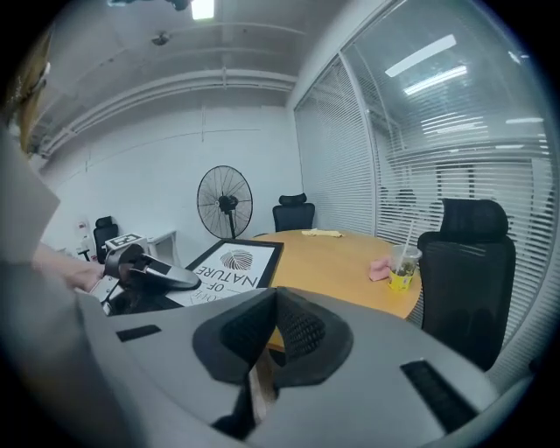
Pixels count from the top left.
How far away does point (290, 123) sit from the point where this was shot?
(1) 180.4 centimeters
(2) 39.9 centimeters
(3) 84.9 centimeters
(1)

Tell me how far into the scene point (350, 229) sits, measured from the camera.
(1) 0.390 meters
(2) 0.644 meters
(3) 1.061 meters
(3)

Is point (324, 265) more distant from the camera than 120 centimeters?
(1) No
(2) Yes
(1)

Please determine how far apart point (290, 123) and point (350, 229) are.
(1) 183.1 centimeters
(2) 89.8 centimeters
(1)

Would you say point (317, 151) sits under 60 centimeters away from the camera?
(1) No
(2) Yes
(1)

